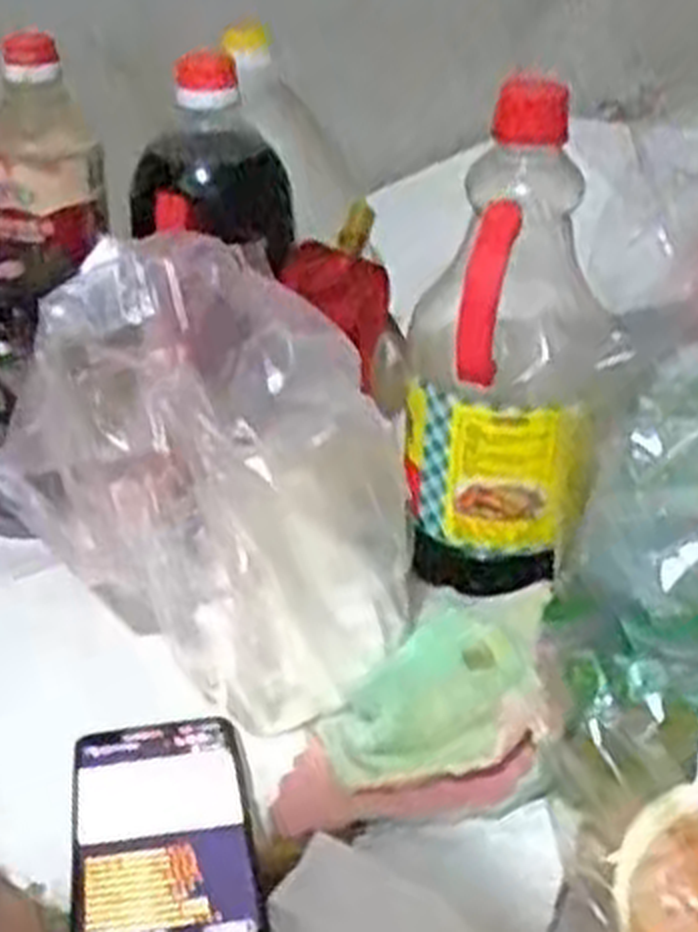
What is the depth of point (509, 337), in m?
0.600
